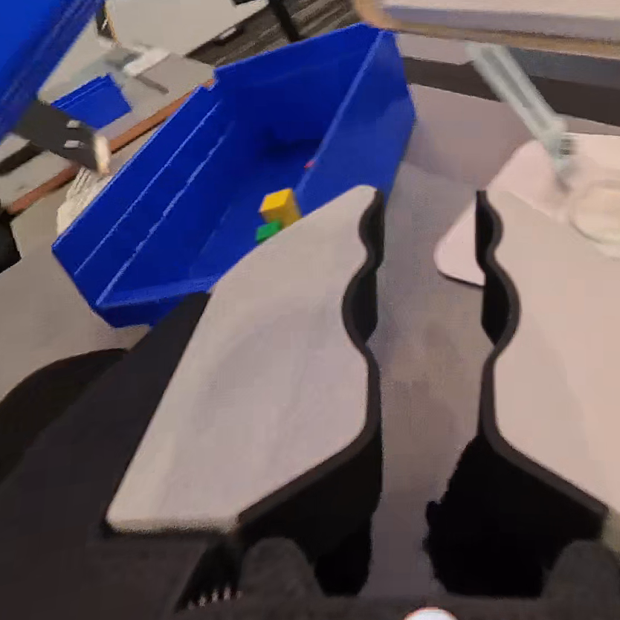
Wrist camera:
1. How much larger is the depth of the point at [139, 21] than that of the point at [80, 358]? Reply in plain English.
Roughly 440.1 cm farther from the camera.
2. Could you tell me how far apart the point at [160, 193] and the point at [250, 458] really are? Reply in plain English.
Around 51.9 cm, point to point.
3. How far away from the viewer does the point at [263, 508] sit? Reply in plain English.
Depth: 7.0 cm.
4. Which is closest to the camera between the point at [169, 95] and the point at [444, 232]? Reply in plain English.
The point at [444, 232], by the look of it.
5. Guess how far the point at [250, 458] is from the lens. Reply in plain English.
Estimated at 7.5 cm.
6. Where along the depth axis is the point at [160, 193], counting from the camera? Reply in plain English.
It's 56.4 cm away.
